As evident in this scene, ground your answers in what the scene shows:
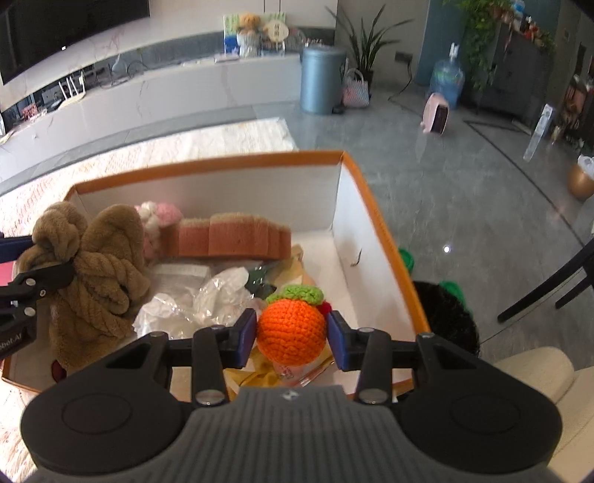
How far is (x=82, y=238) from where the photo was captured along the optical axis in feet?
0.52

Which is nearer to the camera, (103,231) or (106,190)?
(103,231)

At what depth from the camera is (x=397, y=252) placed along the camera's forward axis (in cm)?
17.5

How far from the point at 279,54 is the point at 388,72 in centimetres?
92.2

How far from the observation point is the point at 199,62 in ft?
4.25

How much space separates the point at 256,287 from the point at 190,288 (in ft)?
0.24

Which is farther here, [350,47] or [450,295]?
[350,47]

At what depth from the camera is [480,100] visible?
1.71 meters

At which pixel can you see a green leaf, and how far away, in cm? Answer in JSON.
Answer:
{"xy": [300, 293], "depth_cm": 13.1}

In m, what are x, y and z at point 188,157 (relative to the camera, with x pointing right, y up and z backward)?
(-0.183, 0.158, -0.431)

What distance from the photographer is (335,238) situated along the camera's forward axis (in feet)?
1.04

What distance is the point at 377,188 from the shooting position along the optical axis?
105.2cm

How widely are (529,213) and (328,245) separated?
137.9 cm

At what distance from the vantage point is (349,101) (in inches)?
58.51

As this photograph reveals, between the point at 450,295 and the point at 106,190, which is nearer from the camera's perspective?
the point at 106,190

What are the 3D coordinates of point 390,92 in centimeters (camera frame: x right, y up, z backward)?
(74.0, 122.3, -181.8)

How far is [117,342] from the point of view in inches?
7.45

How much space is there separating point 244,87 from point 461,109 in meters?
1.76
